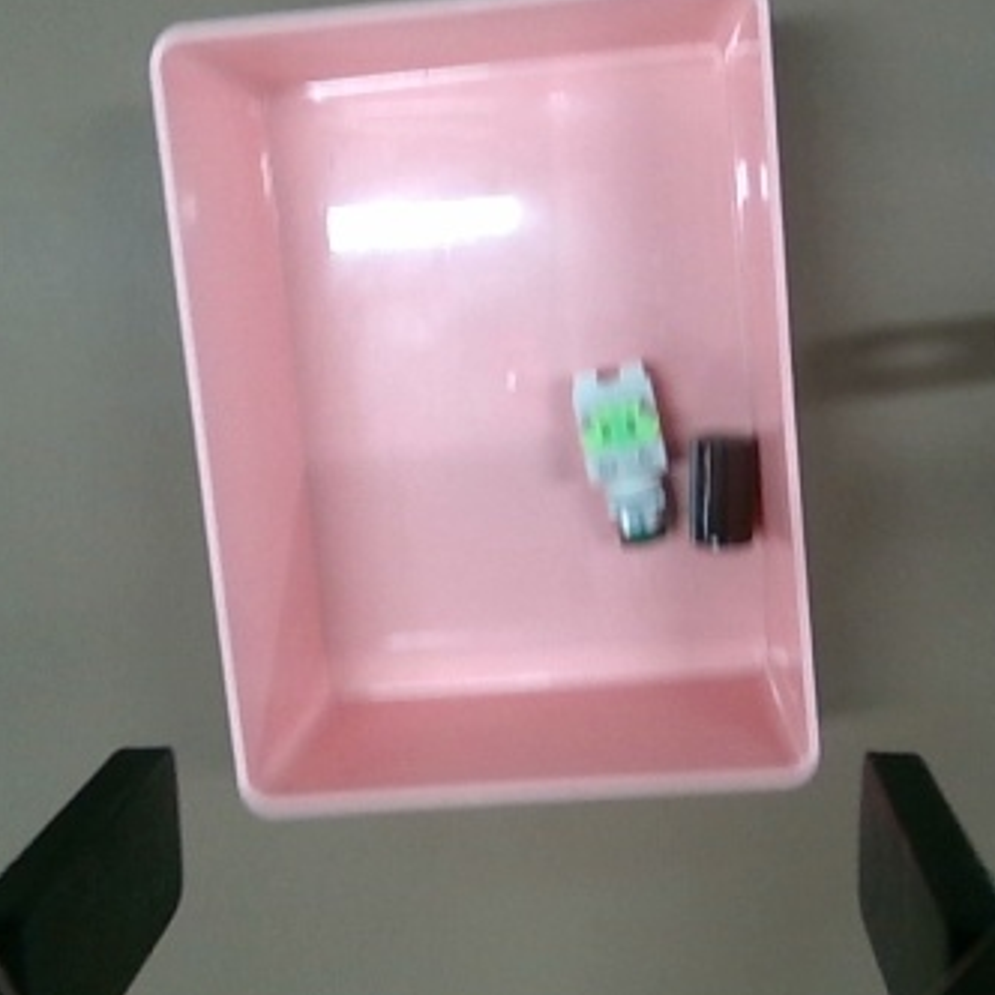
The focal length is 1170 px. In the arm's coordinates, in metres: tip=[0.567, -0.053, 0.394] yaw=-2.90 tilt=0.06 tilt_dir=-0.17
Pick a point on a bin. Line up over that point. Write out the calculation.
Bin: pixel (439, 549)
Where the gripper would land: (614, 462)
Error right in the picture ≈ -0.088 m
Error up in the picture ≈ -0.045 m
Picture right, in the arm's axes = (cos(yaw), sin(yaw)) = (cos(-2.90), sin(-2.90)) = (-0.971, -0.239)
Picture up, in the arm's axes = (-sin(yaw), cos(yaw)) = (0.239, -0.971)
Move = error right × picture right + error up × picture up = -0.088 × (-0.971, -0.239) + (-0.045) × (0.239, -0.971) = (0.075, 0.065) m
Goal = tip + move = (0.567, -0.053) + (0.075, 0.065) = (0.642, 0.012) m
Length of the move = √(0.075² + 0.065²) = 0.099 m
Lined up before moving (within 0.02 m)? 0.099 ≥ 0.02, so no
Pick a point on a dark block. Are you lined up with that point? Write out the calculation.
Dark block: pixel (723, 487)
Where the gripper would land: (614, 462)
Error right in the picture ≈ 0.050 m
Error up in the picture ≈ -0.012 m
Picture right, in the arm's axes = (cos(yaw), sin(yaw)) = (cos(-2.90), sin(-2.90)) = (-0.971, -0.239)
Picture up, in the arm's axes = (-sin(yaw), cos(yaw)) = (0.239, -0.971)
Move = error right × picture right + error up × picture up = 0.050 × (-0.971, -0.239) + (-0.012) × (0.239, -0.971) = (-0.051, 0.000) m
Goal = tip + move = (0.567, -0.053) + (-0.051, 0.000) = (0.516, -0.053) m
Length of the move = √((-0.051)² + 0.000²) = 0.051 m
Lined up (within 0.02 m)? 0.051 ≥ 0.02, so no
